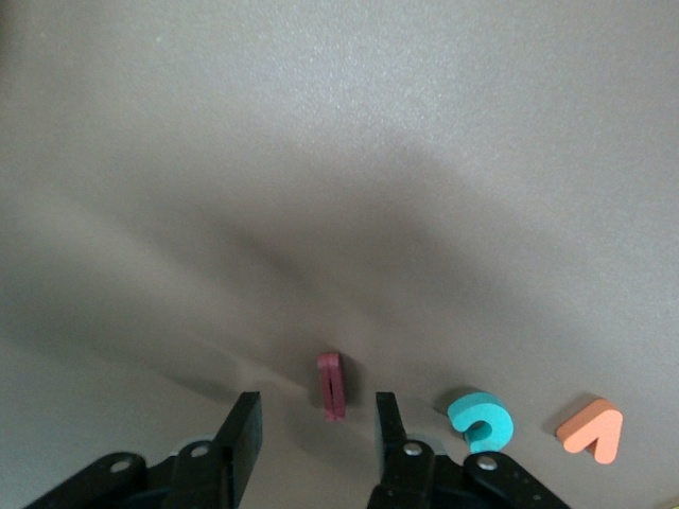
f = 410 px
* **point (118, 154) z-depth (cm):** 14.2
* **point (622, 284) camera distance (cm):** 15.2
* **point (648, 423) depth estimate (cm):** 16.8
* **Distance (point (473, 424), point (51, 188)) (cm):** 18.5
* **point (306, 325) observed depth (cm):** 15.8
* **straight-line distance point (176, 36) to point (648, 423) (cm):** 23.0
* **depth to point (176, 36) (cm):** 13.1
